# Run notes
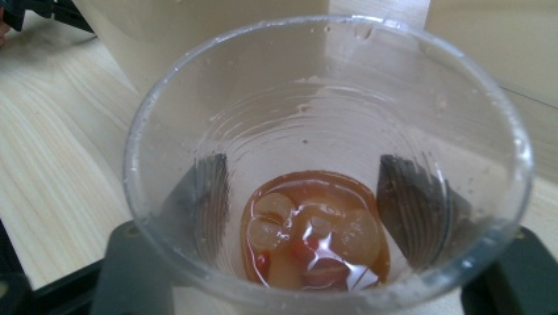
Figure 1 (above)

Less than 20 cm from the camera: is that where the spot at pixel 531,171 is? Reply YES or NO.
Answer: YES.
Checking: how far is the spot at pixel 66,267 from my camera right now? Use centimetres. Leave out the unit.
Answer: 14.5
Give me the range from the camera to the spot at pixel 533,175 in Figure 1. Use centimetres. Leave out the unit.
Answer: 13.9
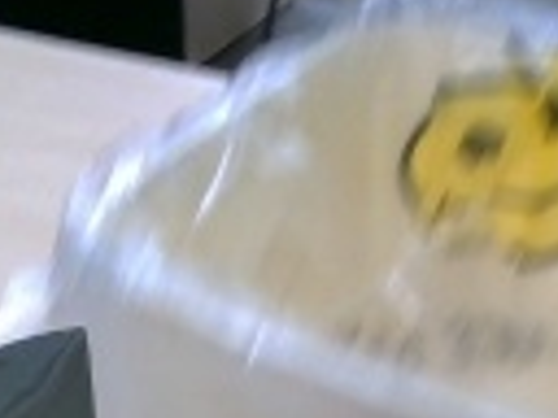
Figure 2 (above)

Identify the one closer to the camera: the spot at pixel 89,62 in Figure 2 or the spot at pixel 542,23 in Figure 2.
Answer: spot at pixel 542,23 in Figure 2
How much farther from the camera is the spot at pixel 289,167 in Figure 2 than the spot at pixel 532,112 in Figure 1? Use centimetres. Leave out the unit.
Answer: 13.2
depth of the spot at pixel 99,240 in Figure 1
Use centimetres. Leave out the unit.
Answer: 15.4
